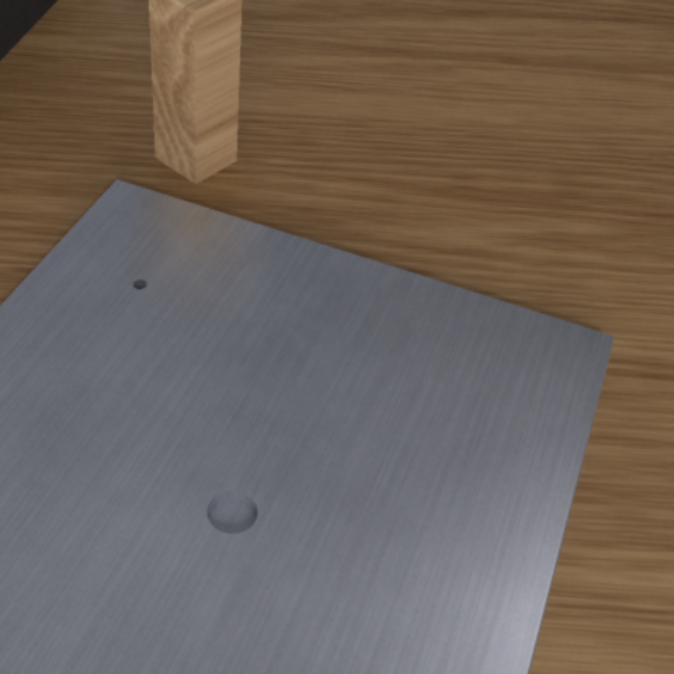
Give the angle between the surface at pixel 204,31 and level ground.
90°
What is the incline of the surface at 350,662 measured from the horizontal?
0°
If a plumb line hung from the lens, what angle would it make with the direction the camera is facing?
44°
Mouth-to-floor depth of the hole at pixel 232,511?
0.5 centimetres
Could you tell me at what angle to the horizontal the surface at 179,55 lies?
90°
